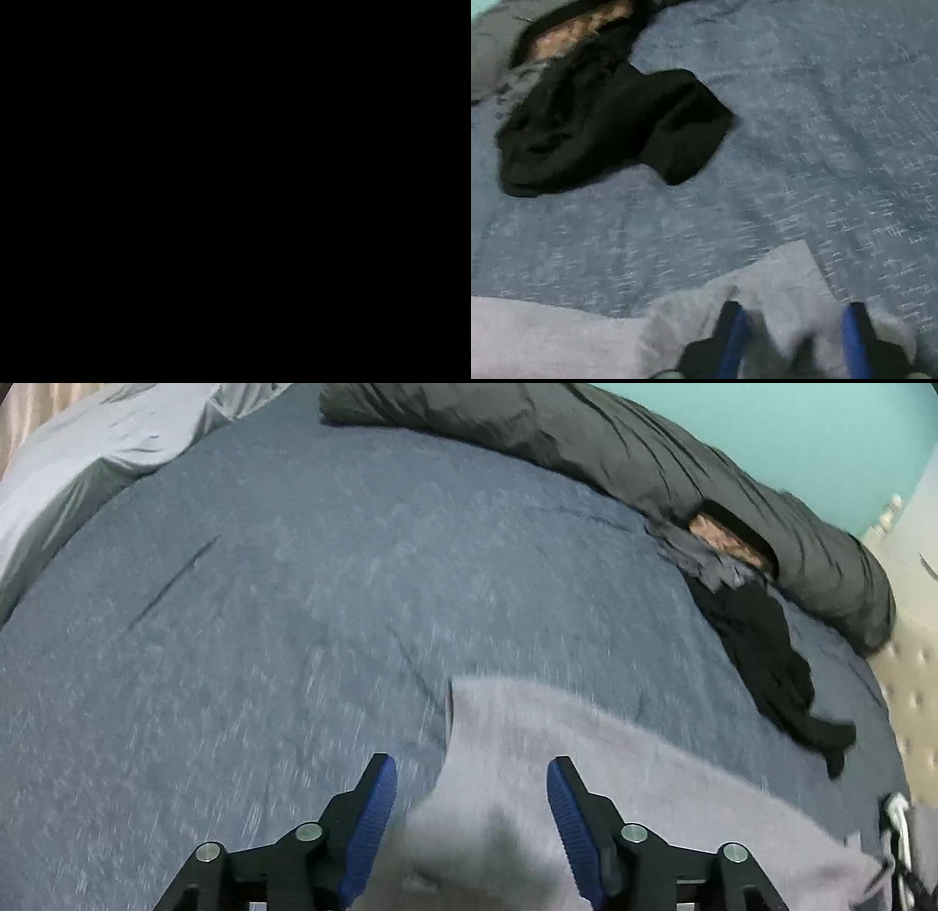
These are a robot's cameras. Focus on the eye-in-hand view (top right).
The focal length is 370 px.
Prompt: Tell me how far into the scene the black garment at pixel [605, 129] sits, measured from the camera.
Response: about 0.350 m

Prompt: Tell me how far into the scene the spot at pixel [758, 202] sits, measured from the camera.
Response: about 0.285 m

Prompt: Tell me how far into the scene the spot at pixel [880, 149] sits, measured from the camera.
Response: about 0.274 m

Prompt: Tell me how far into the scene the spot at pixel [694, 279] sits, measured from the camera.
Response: about 0.259 m

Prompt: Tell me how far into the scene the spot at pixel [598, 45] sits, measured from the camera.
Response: about 0.572 m

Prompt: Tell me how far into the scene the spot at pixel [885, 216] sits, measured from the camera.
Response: about 0.231 m

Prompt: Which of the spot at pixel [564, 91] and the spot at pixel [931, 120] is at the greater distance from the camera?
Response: the spot at pixel [564, 91]

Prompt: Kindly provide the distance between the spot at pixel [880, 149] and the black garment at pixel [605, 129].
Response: about 0.257 m

